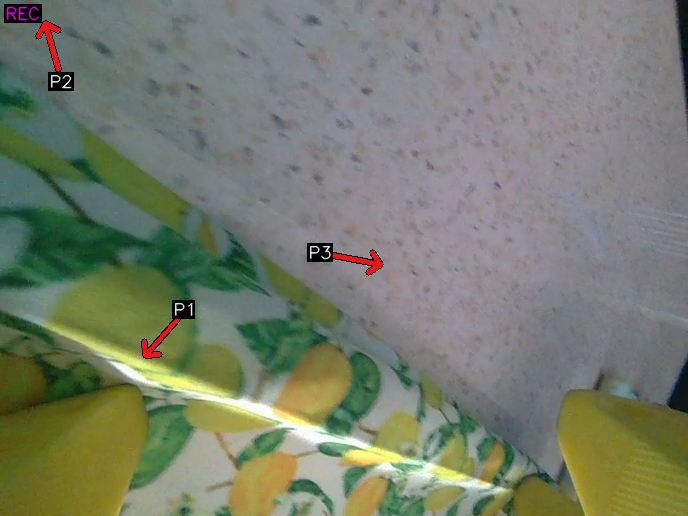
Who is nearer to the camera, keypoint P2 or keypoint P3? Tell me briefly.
The closer one is keypoint P2.

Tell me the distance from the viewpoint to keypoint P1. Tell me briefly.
Its depth is about 2.7 inches.

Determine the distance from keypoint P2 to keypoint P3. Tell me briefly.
Somewhere around 4.0 inches.

